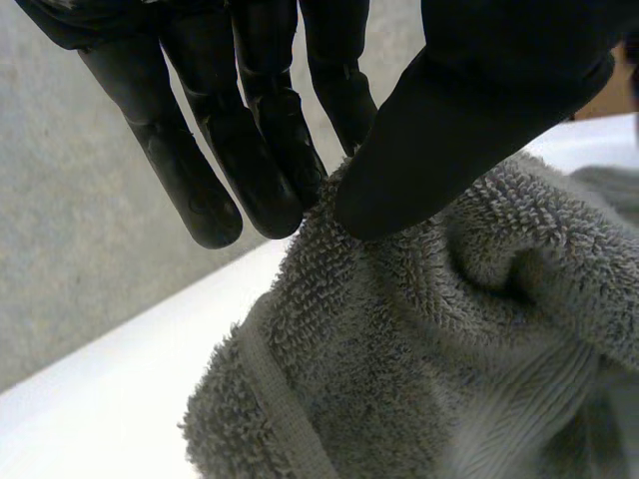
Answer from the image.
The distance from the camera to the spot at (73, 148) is 60.1 cm.
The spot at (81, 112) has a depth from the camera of 60.1 cm.
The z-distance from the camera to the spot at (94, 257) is 63.3 cm.
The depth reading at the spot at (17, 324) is 59.1 cm.
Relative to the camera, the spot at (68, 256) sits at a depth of 61.5 cm.
